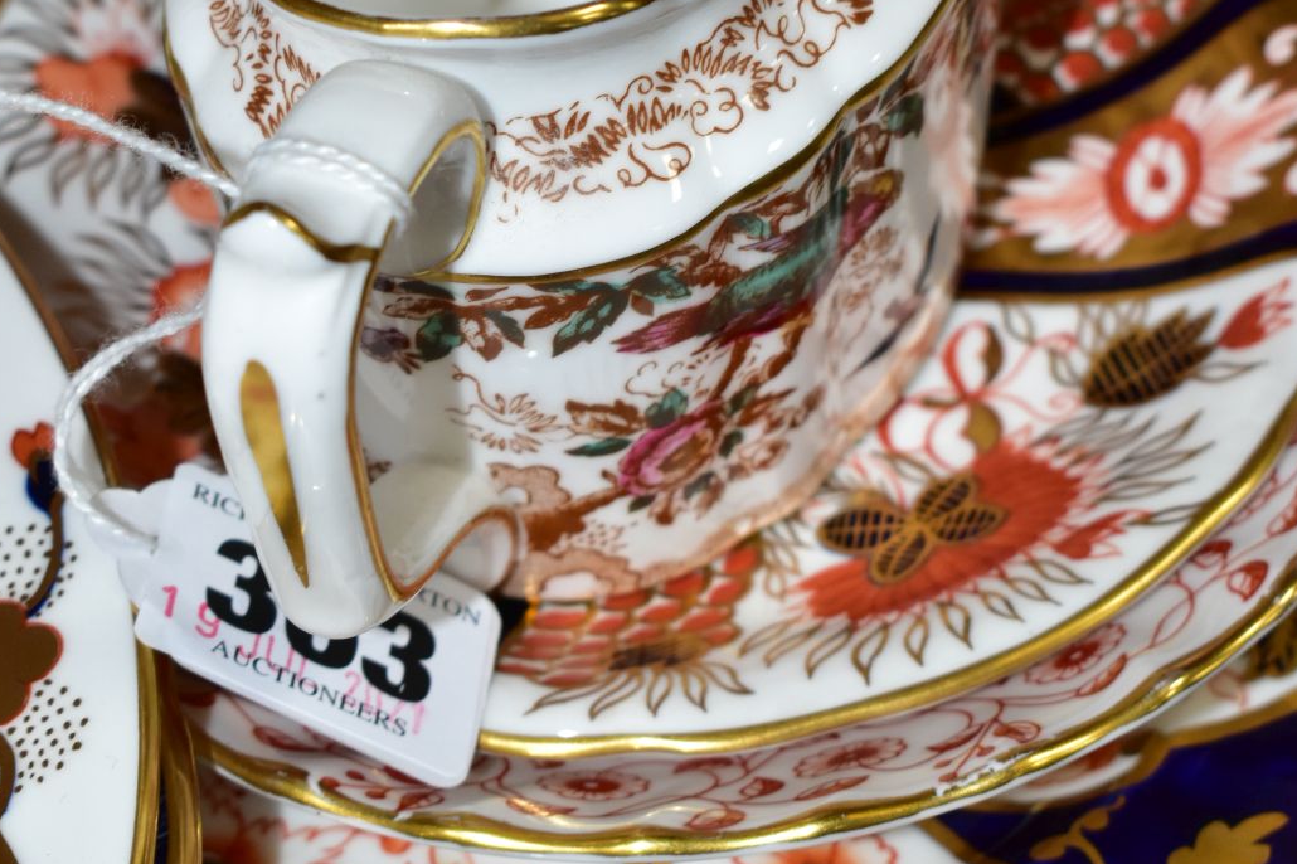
[request] Is the jug handle seen at (312, 333) more distant from the camera than 46 centimeters?
Options: No | Yes
[reply] No
[request] Tell me the distance between the camera and the paper auction tag.
Options: 43.6 centimeters | 25.3 centimeters
[reply] 25.3 centimeters
[request] distance camera the surface at (589, 454)
Options: 18.1 centimeters | 25.6 centimeters
[reply] 25.6 centimeters
[request] Please tell me the depth of the surface at (160, 421) as seen from the camera.
Options: 29.0 centimeters | 16.2 centimeters | 51.7 centimeters | 9.1 centimeters
[reply] 29.0 centimeters
[request] How far does the surface at (1016, 338) lie from the point of view of this shot?
Options: 29.5 centimeters | 15.2 centimeters
[reply] 29.5 centimeters
[request] Could you work out the distance between the jug handle seen at (312, 333) and the paper auction tag seen at (299, 669)?
Options: 10.4 centimeters | 4.9 centimeters
[reply] 4.9 centimeters
